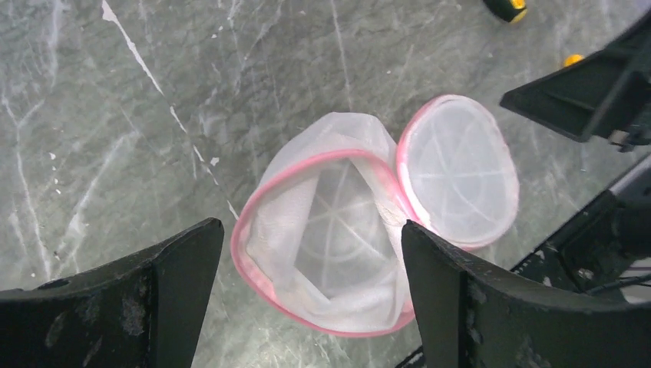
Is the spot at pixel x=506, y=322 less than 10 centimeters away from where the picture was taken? Yes.
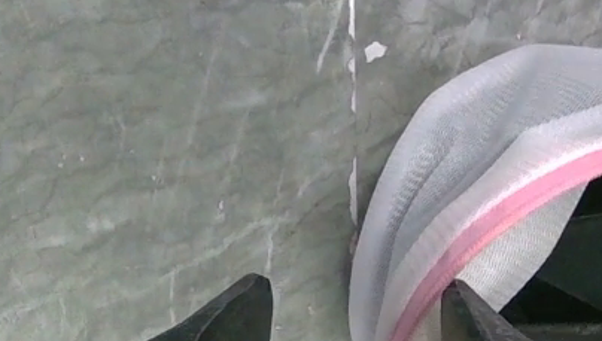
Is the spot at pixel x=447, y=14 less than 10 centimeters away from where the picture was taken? No.
